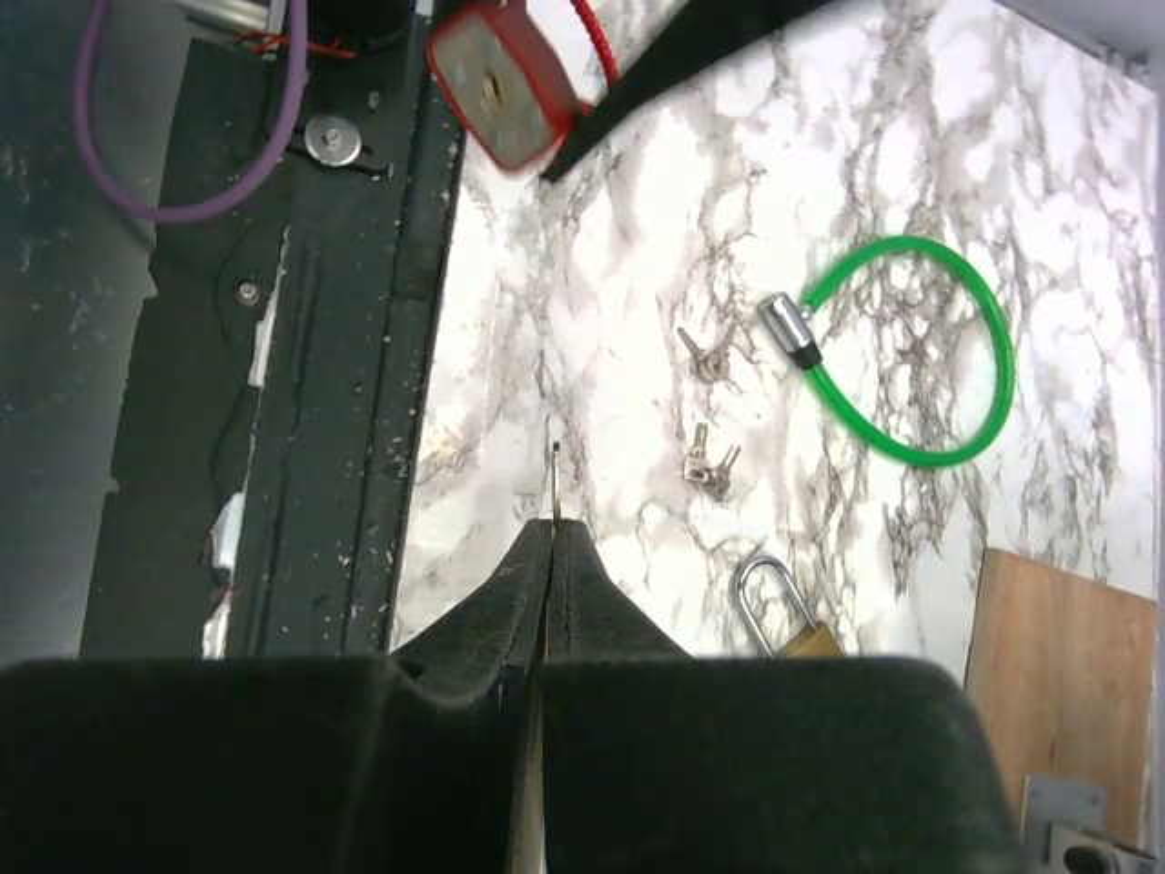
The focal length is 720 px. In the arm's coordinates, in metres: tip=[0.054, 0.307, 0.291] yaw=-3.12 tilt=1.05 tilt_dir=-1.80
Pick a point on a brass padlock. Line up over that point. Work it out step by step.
Brass padlock: pixel (814, 641)
Going straight down, the gripper lands at: (377, 533)
Offset right in the image ≈ 0.294 m
Offset up in the image ≈ -0.078 m
Image right, in the arm's axes = (cos(yaw), sin(yaw)) = (cos(-3.12), sin(-3.12)) = (-1.000, -0.022)
Image up, in the arm's axes = (-sin(yaw), cos(yaw)) = (0.022, -1.000)
Move = offset right × image right + offset up × image up = 0.294 × (-1.000, -0.022) + (-0.078) × (0.022, -1.000) = (-0.296, 0.072) m
Goal = tip + move = (0.054, 0.307) + (-0.296, 0.072) = (-0.242, 0.379) m
Length of the move = √((-0.296)² + 0.072²) = 0.305 m
Lined up before the move (within 0.02 m)? 0.305 ≥ 0.02, so no
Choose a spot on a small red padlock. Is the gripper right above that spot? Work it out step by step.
Small red padlock: pixel (503, 81)
Going straight down, the gripper lands at: (377, 533)
Offset right in the image ≈ -0.013 m (measured in the arm's xy plane; from this camera angle, the point appears right of the landing spot)
Offset up in the image ≈ 0.099 m
Image right, in the arm's axes = (cos(yaw), sin(yaw)) = (cos(-3.12), sin(-3.12)) = (-1.000, -0.022)
Image up, in the arm's axes = (-sin(yaw), cos(yaw)) = (0.022, -1.000)
Move = offset right × image right + offset up × image up = -0.013 × (-1.000, -0.022) + 0.099 × (0.022, -1.000) = (0.015, -0.099) m
Goal = tip + move = (0.054, 0.307) + (0.015, -0.099) = (0.069, 0.208) m
Length of the move = √(0.015² + (-0.099)²) = 0.100 m
Lined up (within 0.02 m)? 0.100 ≥ 0.02, so no
